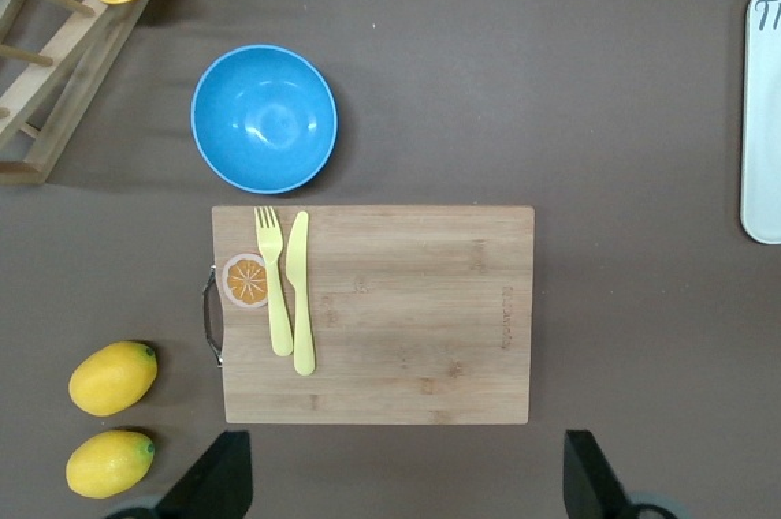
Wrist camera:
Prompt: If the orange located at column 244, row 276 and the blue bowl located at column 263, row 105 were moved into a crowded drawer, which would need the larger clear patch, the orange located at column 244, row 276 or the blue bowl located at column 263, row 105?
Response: The blue bowl.

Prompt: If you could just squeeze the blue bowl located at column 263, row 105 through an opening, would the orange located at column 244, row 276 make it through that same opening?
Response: Yes.

